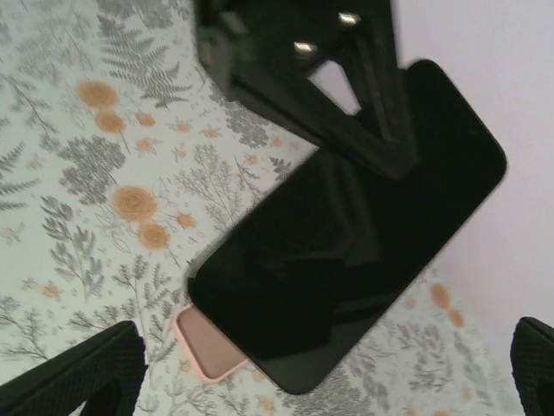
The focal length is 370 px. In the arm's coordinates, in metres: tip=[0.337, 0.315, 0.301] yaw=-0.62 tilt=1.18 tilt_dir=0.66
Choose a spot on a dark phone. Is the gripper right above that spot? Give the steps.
Dark phone: pixel (318, 260)
Where the gripper would land: below the image
Gap right in the image ≈ 0.013 m
Gap up in the image ≈ 0.041 m
Image right, in the arm's axes = (cos(yaw), sin(yaw)) = (cos(-0.62), sin(-0.62)) = (0.814, -0.581)
Image up, in the arm's axes = (-sin(yaw), cos(yaw)) = (0.581, 0.814)
Move = gap right × image right + gap up × image up = 0.013 × (0.814, -0.581) + 0.041 × (0.581, 0.814) = (0.034, 0.026) m
Goal = tip + move = (0.337, 0.315) + (0.034, 0.026) = (0.371, 0.341) m
Distance to move = √(0.034² + 0.026²) = 0.043 m
Lined up (within 0.02 m)? 0.043 ≥ 0.02, so no
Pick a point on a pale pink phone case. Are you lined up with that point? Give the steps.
Pale pink phone case: pixel (215, 357)
Where the gripper would land: below the image
Gap right in the image ≈ 0.054 m
Gap up in the image ≈ 0.069 m
Image right, in the arm's axes = (cos(yaw), sin(yaw)) = (cos(-0.62), sin(-0.62)) = (0.814, -0.581)
Image up, in the arm's axes = (-sin(yaw), cos(yaw)) = (0.581, 0.814)
Move = gap right × image right + gap up × image up = 0.054 × (0.814, -0.581) + 0.069 × (0.581, 0.814) = (0.084, 0.025) m
Goal = tip + move = (0.337, 0.315) + (0.084, 0.025) = (0.421, 0.340) m
Distance to move = √(0.084² + 0.025²) = 0.088 m
Lined up (within 0.02 m)? 0.088 ≥ 0.02, so no
